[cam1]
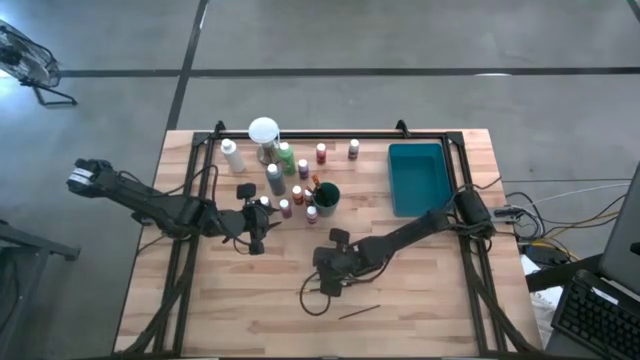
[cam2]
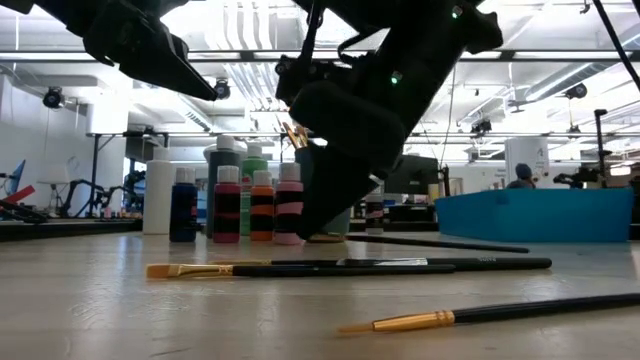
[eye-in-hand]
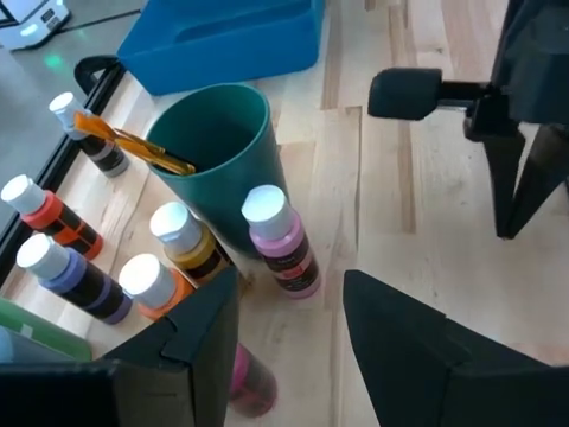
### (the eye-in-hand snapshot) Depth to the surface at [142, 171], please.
around 42.7cm

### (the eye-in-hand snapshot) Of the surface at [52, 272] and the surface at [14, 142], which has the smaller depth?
the surface at [52, 272]

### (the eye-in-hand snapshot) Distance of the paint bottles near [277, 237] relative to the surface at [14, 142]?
around 269.3cm

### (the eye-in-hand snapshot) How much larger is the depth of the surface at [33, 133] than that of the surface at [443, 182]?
around 196.4cm

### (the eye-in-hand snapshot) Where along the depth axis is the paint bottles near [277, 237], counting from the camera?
around 22.9cm

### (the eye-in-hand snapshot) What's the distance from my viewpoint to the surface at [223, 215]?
around 25.2cm

